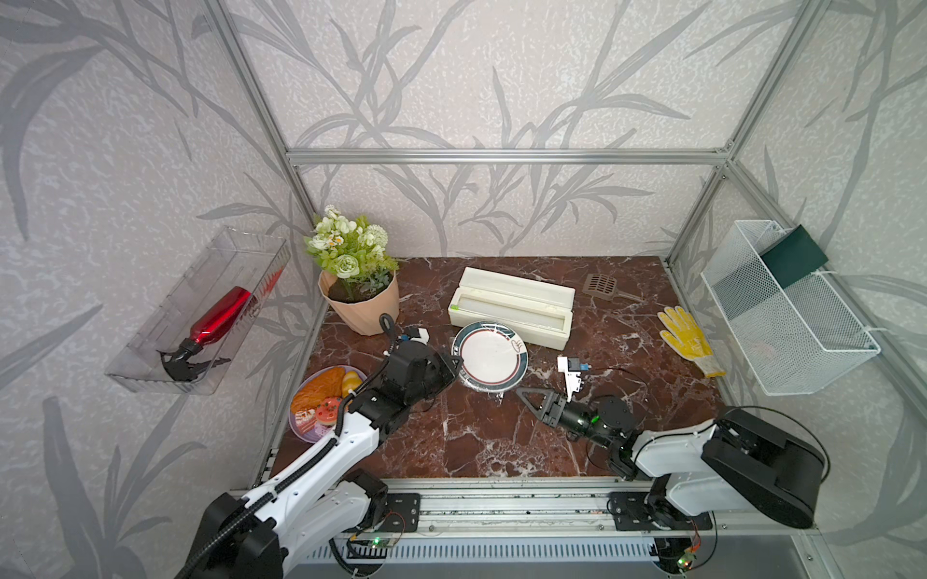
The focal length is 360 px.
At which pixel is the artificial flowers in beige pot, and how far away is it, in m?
(358, 279), 0.928 m
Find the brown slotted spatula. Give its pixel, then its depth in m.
(602, 285), 1.127 m
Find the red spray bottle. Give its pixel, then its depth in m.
(182, 363), 0.598 m
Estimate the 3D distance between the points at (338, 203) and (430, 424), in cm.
71.6
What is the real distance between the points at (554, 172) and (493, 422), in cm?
71.0
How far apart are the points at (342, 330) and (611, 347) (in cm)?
78.3
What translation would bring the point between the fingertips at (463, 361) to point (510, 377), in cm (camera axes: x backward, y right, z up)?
0.2, 10.7, -3.6
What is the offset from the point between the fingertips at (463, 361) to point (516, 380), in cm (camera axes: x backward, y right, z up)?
1.2, 12.1, -4.0
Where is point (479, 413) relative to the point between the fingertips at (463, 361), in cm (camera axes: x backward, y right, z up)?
-8.2, 3.4, -14.7
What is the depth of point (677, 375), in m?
0.958
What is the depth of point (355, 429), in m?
0.539
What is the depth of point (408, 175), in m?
1.032
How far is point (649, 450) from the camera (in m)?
0.601
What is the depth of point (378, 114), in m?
0.901
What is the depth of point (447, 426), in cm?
87.4
